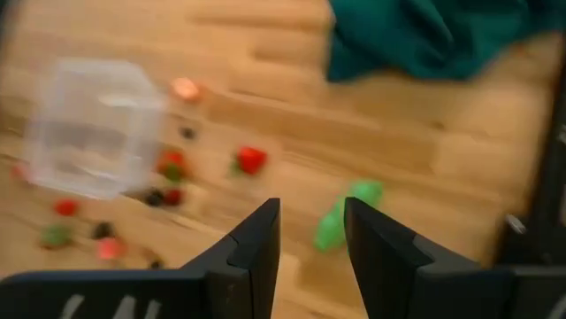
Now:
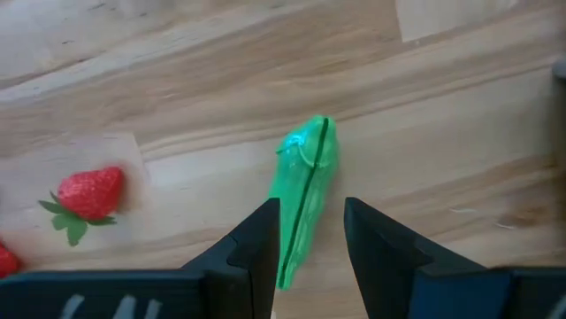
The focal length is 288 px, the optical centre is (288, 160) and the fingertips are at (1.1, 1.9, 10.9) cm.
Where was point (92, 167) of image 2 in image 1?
[252, 146]
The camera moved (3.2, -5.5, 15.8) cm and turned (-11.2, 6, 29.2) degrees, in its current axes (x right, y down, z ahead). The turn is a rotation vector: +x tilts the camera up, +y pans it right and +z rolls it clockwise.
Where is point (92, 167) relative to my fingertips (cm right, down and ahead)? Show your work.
Match in image 1: (252, 146)
Lens distortion: small
Without the rotation = (252, 146) rotated by (11.2, -6, -29.2) degrees = (204, 118)
Disparity in x = 204 - 92 = 112 px
Pixels from centre = 204 - 288 = -84 px
Depth = (focal length · move right - pixels from centre · move ahead) / disparity = (288 · 3.2 - (-84) · 15.8) / 112 = (921.6 - (-1327.2)) / 112 = 2248.8 / 112 = 20.1 cm
Right of the camera ≈ -13.9 cm
Down from the camera ≈ 0.5 cm
From the fingertips = (right, down, depth) - fingertips = (-13.9, 0.5, 20.1) - (1.1, 1.9, 10.9) = (-15.0, -1.4, 9.2) cm
Would closing now pinch that exact spot? no
